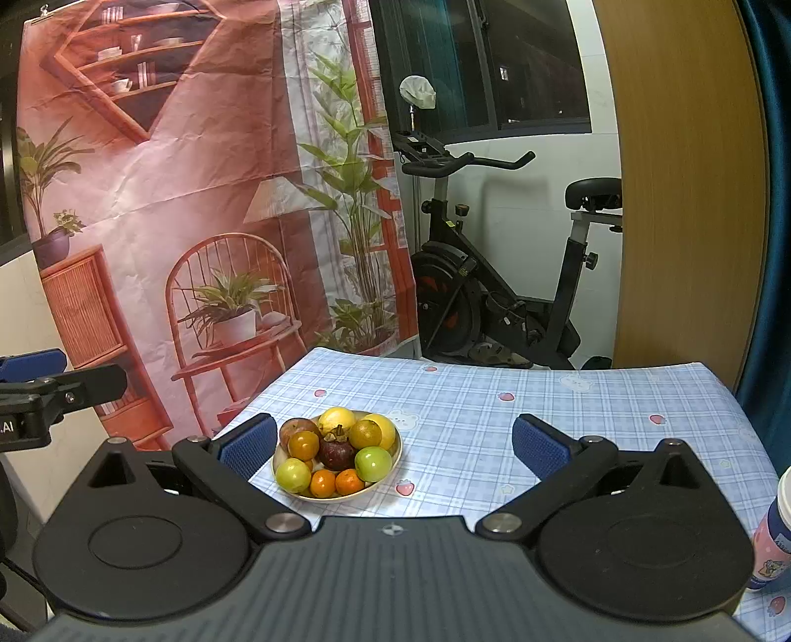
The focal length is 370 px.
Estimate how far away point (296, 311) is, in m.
1.168
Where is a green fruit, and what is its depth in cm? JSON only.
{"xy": [372, 462], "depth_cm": 42.6}
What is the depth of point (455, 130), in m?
1.589
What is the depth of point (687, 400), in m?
0.472
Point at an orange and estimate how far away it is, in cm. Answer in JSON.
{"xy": [347, 482], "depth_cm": 43.5}
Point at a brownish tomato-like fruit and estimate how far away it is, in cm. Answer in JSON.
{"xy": [297, 424], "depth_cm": 52.2}
